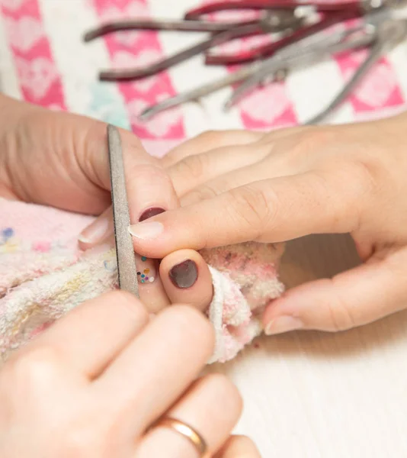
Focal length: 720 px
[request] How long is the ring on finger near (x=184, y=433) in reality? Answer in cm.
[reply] 1.9 cm
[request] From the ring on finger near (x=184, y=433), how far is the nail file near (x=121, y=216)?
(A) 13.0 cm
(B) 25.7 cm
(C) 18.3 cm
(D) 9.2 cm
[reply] D
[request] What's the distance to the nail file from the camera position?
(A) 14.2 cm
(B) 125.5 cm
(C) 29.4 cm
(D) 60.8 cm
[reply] C
